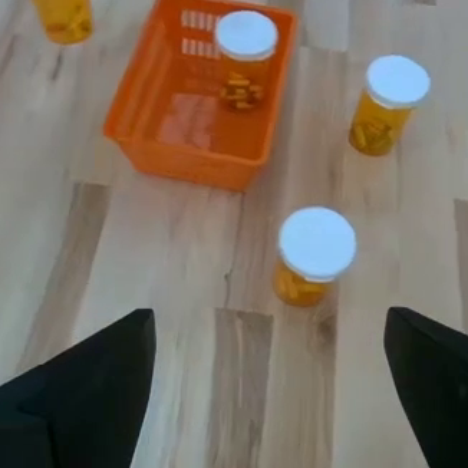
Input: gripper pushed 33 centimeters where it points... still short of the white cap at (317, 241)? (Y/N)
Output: N.
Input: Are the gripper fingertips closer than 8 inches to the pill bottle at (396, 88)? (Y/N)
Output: N.
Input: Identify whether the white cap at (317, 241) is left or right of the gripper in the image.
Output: I'm going with right.
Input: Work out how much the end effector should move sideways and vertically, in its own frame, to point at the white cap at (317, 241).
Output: The sideways and vertical offset from the gripper's axis to the white cap at (317, 241) is 3.8 centimeters to the right and 3.3 centimeters down.
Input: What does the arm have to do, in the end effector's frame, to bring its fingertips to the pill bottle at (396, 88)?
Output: Go 10.4 centimeters to the right, 5.0 centimeters up and 24.7 centimeters forward.
